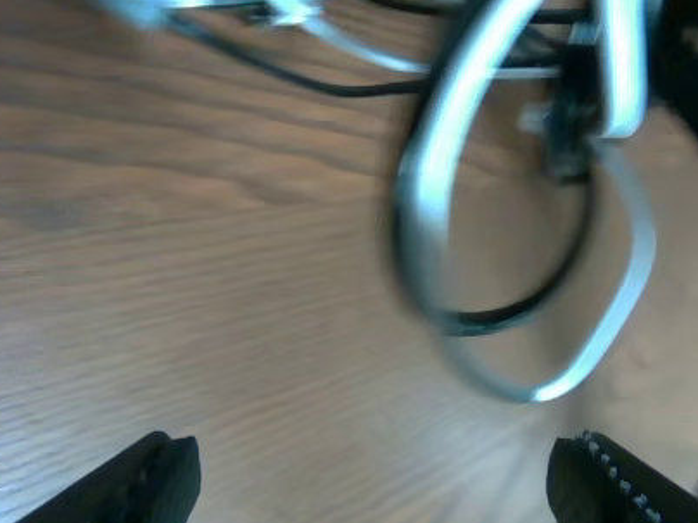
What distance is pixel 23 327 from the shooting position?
6.70 inches

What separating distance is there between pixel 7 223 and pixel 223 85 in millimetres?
93

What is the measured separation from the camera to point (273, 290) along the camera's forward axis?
0.237 meters

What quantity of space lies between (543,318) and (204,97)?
306 mm

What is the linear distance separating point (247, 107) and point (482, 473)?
265 millimetres

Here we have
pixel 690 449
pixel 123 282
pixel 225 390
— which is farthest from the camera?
pixel 690 449

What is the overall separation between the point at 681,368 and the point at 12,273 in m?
0.765

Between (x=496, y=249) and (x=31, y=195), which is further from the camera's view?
(x=496, y=249)

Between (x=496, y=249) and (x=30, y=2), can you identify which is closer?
(x=30, y=2)

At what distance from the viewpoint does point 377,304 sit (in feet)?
0.930

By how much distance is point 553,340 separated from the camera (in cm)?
43.0

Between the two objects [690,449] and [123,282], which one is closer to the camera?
[123,282]

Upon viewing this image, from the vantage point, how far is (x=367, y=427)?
27.7 centimetres

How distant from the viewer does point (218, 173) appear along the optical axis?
218 mm

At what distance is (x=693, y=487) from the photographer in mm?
749

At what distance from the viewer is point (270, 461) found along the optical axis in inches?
9.23

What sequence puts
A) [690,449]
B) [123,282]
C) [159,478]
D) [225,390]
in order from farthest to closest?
[690,449] → [225,390] → [123,282] → [159,478]

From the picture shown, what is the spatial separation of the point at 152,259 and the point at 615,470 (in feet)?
0.538

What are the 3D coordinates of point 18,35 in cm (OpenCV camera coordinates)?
(-9.8, -6.7, 17.0)

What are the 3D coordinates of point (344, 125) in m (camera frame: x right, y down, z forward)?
(-0.002, -0.065, 0.267)

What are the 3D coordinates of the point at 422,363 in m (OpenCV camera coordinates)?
(0.041, 0.056, 0.309)

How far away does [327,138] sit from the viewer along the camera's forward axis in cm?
26.0
